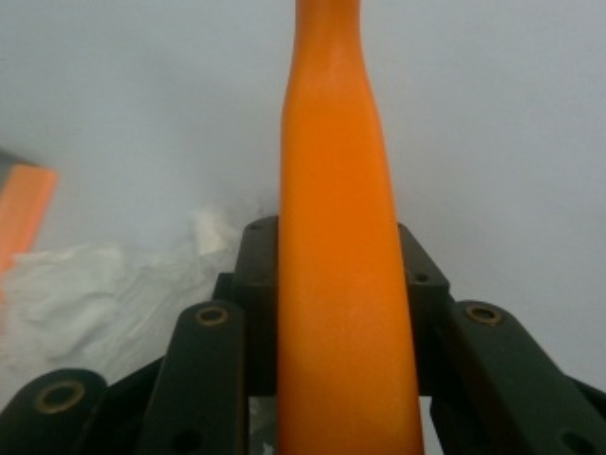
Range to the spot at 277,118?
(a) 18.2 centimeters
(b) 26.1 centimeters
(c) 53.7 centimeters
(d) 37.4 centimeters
(a)
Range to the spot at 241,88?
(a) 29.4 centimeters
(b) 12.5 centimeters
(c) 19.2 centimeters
(c)
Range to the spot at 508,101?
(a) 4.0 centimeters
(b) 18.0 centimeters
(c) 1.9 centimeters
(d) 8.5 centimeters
(b)
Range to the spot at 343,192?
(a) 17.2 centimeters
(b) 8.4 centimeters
(b)
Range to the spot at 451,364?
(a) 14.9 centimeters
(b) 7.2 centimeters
(b)
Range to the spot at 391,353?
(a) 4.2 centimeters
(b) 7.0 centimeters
(b)
